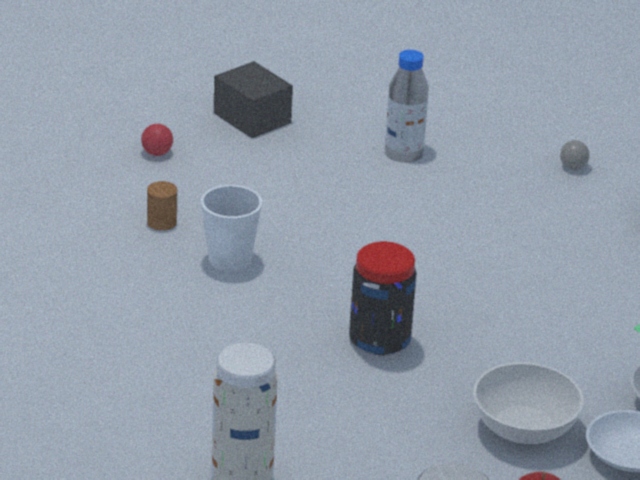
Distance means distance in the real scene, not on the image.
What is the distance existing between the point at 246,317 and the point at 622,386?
1.373 ft

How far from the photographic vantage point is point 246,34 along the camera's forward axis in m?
3.039

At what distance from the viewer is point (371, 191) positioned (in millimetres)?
2724

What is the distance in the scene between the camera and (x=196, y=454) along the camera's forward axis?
2293 millimetres

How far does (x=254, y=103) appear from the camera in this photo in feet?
9.143

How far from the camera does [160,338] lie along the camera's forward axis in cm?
245.6

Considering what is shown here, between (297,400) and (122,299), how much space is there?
26.1 centimetres

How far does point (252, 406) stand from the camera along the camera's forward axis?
217.7cm

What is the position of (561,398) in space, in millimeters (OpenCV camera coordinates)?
(253, 166, 2366)

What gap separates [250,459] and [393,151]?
0.671 meters

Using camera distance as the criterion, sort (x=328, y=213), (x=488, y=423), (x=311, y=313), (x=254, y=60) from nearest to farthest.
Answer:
(x=488, y=423), (x=311, y=313), (x=328, y=213), (x=254, y=60)

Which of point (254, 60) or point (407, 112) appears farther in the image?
point (254, 60)

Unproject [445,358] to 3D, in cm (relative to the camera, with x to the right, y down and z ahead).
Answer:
(13.6, 12.8, 244.9)

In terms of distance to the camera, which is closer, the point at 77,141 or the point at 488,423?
the point at 488,423

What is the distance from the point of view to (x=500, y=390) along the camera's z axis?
2.376 m

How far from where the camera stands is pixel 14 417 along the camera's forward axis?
91.72 inches

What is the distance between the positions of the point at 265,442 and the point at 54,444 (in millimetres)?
233
